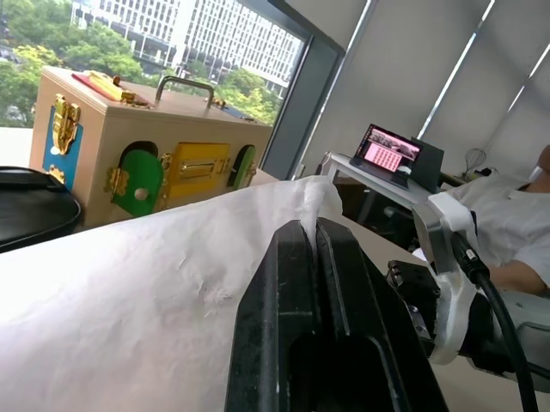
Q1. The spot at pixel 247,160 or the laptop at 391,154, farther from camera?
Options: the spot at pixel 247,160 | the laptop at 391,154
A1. the laptop at 391,154

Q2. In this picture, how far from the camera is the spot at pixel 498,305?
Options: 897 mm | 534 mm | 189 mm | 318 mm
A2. 189 mm

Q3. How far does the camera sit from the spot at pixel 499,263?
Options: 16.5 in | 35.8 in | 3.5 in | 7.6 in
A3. 35.8 in

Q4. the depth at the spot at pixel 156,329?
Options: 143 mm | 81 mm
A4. 81 mm

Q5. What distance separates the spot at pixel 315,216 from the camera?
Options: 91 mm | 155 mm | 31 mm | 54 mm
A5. 91 mm

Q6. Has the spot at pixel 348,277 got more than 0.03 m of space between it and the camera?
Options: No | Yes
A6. Yes

